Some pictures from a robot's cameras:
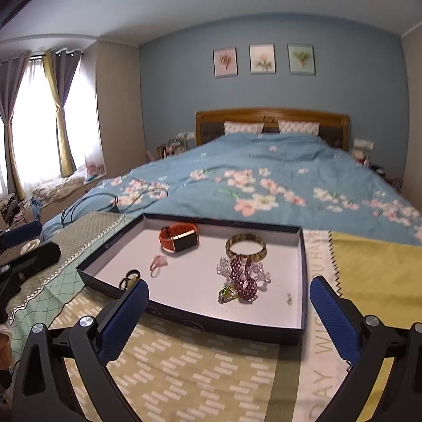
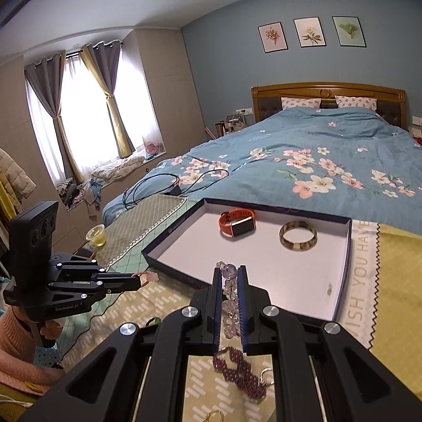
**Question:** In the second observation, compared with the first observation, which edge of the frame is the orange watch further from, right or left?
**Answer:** left

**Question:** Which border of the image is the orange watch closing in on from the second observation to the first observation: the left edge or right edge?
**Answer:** left edge

